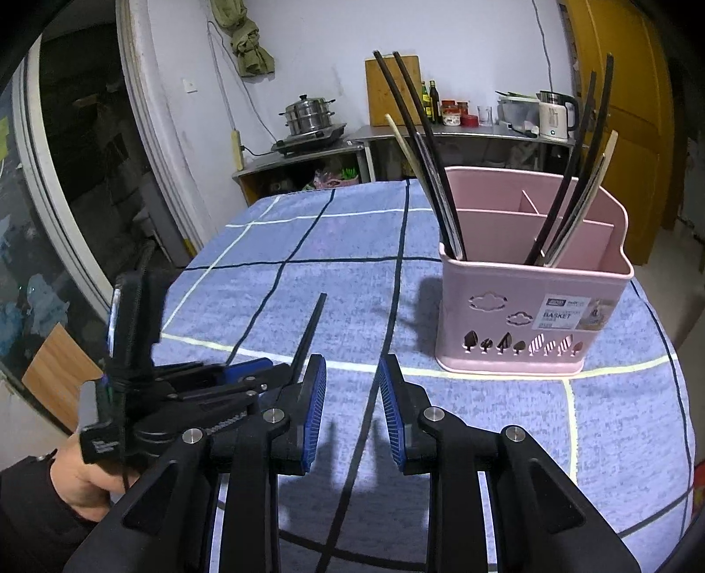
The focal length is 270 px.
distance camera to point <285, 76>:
123.8 centimeters
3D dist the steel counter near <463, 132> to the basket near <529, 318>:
114.0 centimeters
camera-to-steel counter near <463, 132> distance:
95.0 centimeters
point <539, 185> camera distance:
17.0 centimeters
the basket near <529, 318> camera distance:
15.4 centimeters
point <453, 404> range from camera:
18.6 centimeters
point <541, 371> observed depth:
18.0 centimeters
